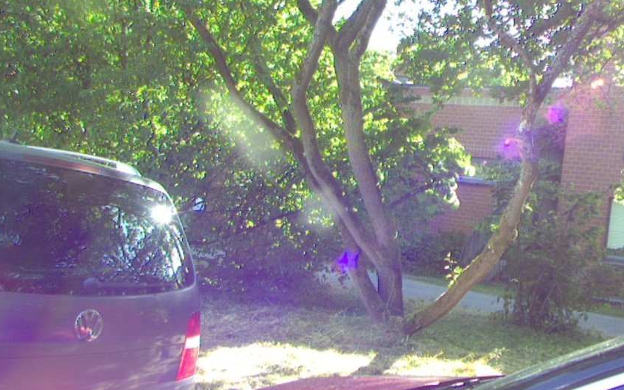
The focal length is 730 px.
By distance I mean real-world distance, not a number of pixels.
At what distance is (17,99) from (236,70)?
2579mm

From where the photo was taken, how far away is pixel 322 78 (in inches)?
366

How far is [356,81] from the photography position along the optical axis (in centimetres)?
762

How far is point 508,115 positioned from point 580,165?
4033 mm

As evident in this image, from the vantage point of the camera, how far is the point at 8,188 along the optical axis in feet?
9.31

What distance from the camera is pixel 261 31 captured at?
345 inches

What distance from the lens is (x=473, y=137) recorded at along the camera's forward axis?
2337 centimetres

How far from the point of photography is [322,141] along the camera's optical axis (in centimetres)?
1047

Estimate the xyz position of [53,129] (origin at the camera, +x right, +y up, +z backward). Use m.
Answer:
(-2.85, 0.70, -8.68)

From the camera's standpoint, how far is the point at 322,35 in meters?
7.88

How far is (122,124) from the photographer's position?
844 cm

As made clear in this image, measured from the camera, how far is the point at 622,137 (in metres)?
18.6

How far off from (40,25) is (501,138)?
16190 mm

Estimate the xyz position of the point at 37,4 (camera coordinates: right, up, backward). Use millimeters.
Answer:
(-3274, 2219, -9466)

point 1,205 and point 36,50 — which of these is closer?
point 1,205

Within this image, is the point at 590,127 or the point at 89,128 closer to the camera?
the point at 89,128

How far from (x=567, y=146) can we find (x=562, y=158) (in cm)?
117

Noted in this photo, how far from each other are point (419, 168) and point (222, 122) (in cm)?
327

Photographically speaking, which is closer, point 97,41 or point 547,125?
point 97,41

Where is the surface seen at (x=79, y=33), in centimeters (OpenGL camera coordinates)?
(-246, 167, -836)

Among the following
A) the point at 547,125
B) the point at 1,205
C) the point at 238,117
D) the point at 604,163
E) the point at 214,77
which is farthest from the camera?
the point at 547,125

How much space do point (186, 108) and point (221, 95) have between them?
1653 mm

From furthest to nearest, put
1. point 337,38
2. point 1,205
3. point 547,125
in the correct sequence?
1. point 547,125
2. point 337,38
3. point 1,205
